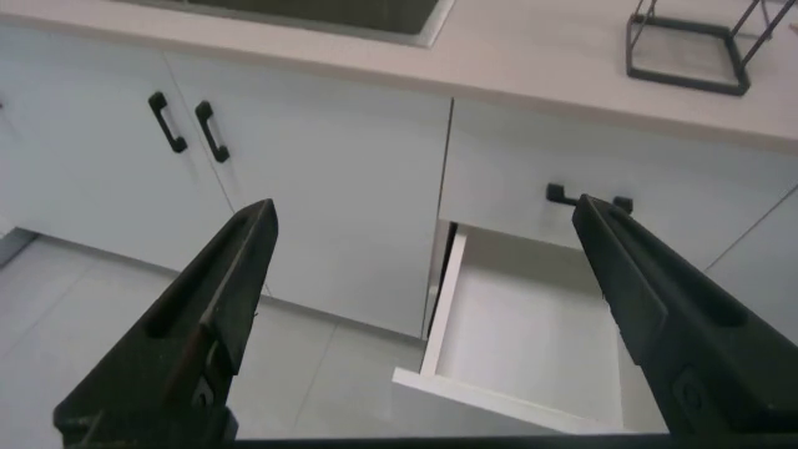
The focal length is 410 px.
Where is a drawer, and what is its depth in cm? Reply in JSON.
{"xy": [702, 187], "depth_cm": 46.0}
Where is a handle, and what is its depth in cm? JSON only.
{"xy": [203, 110], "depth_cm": 56.8}
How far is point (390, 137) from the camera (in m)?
0.53
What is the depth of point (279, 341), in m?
1.06
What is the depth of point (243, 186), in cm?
69.2
